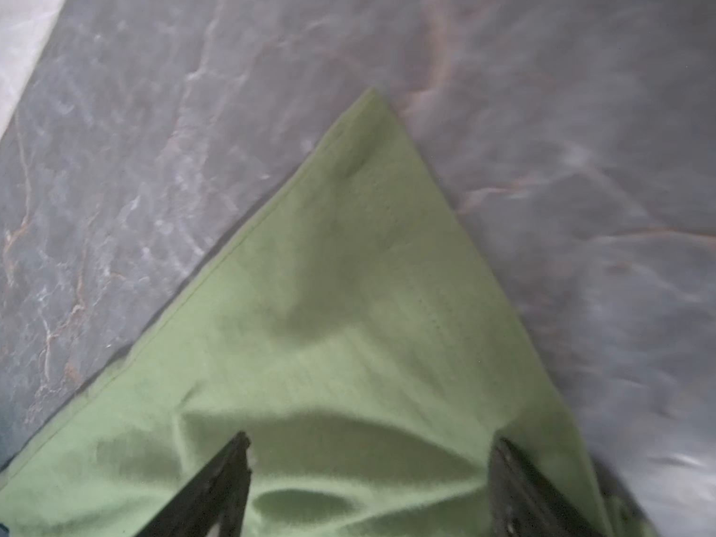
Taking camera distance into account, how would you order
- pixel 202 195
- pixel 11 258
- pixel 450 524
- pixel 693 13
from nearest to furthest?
pixel 693 13
pixel 450 524
pixel 202 195
pixel 11 258

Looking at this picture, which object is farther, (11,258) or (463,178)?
(11,258)

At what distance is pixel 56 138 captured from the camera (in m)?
0.177

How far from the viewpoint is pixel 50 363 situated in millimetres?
211

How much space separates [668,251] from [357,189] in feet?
0.272

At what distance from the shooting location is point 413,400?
101 millimetres

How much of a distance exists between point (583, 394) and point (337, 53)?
118mm

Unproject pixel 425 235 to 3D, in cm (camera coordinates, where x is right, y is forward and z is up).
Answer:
(2.1, 9.5, 0.9)

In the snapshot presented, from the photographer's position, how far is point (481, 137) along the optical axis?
0.085 m

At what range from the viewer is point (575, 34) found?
74 mm

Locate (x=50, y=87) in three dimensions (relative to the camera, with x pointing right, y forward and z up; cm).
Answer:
(-15.7, 17.4, 8.6)

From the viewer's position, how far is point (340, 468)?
116 mm

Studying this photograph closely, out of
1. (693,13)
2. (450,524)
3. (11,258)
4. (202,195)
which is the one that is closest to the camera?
(693,13)

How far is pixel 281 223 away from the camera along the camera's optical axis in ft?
0.389

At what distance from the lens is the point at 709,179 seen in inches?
2.59

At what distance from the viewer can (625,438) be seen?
0.078 meters

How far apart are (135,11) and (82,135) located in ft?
0.210

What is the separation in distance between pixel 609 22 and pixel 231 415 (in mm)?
175

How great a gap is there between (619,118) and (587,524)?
8.4 cm

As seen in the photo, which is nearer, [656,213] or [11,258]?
[656,213]

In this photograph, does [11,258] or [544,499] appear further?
[11,258]

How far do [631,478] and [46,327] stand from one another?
0.967 feet

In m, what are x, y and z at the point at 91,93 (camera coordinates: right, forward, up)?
(-0.125, 0.159, 0.077)
